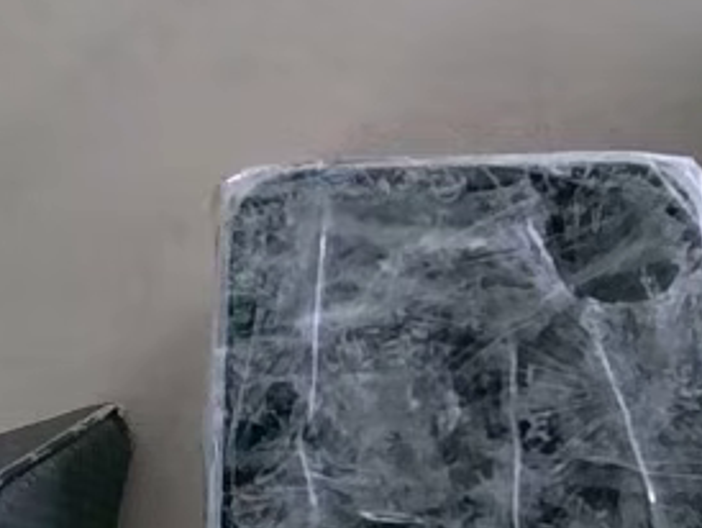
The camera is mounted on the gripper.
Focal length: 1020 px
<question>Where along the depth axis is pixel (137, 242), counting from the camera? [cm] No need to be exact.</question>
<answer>12</answer>
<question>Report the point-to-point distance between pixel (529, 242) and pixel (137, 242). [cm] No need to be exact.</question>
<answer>5</answer>
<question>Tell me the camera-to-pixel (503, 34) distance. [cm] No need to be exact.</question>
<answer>12</answer>
